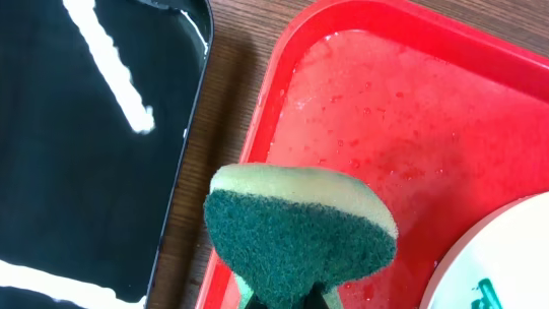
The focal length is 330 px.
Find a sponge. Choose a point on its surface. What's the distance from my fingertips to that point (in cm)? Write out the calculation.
Where the fingertips would meet: pixel (286, 300), depth ≈ 9.5 cm
Sponge: pixel (302, 227), depth ≈ 8.1 cm
Ahead = object depth - fingertip depth = 8.1 - 9.5 = -1.4 cm
Right of the fingertips ≈ 0.4 cm
Down from the fingertips ≈ -2.3 cm
Total distance = sqrt(ahead^2 + right^2 + down^2) = sqrt((-1.4)^2 + 0.4^2 + (-2.3)^2) = 2.7 cm
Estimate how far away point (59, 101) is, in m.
0.17
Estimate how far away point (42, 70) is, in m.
0.16
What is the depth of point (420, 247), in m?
0.20
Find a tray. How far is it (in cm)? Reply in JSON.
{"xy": [406, 102], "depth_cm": 18.3}
